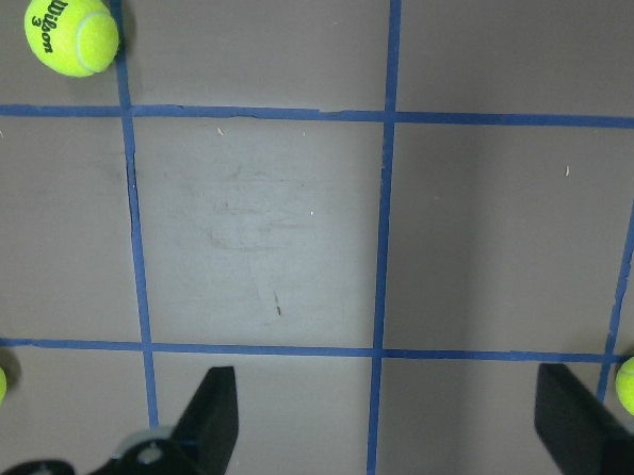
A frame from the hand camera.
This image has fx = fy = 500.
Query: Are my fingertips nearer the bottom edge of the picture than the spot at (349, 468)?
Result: No.
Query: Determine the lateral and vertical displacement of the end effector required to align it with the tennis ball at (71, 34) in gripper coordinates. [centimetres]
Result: Move 22.5 centimetres to the left and 15.5 centimetres up.
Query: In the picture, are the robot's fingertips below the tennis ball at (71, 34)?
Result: Yes.
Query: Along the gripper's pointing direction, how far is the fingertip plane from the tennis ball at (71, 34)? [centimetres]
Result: Approximately 24.5 centimetres.
